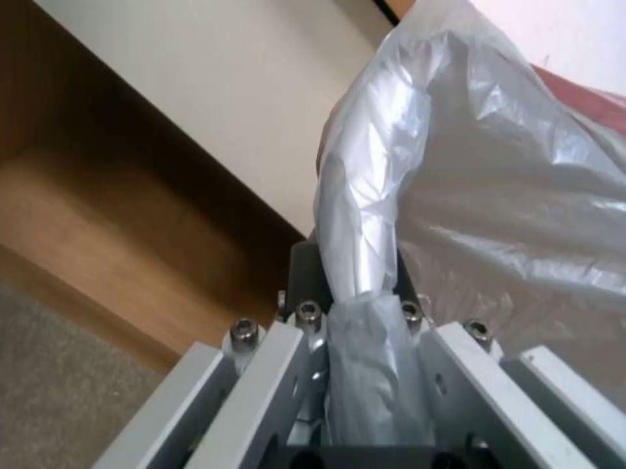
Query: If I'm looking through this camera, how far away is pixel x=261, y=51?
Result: 8.8 inches.
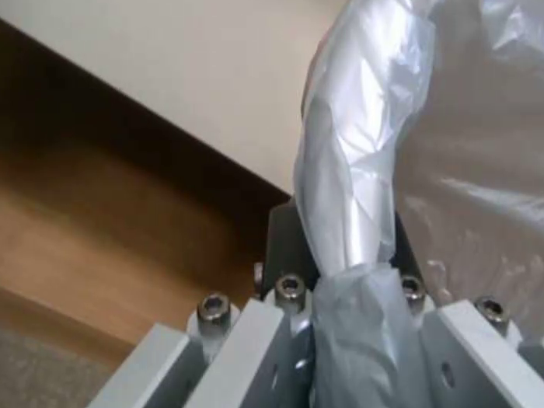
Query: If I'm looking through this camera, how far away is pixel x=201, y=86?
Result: 9.8 inches.
